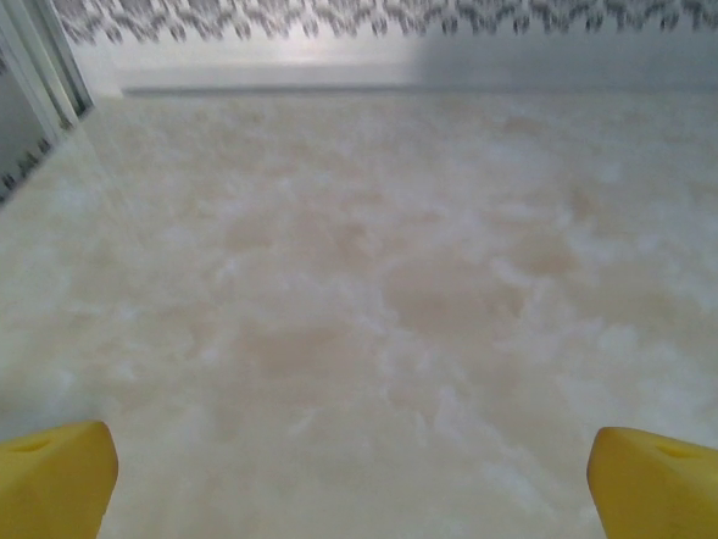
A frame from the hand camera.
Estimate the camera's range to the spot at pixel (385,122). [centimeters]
38.3 centimeters

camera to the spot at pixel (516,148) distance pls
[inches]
13.8 inches

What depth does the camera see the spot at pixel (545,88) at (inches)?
17.0 inches

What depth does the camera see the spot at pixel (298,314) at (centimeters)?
24.6 centimeters

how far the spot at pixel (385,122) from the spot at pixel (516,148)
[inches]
4.0 inches

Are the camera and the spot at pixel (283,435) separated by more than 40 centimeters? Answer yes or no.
no

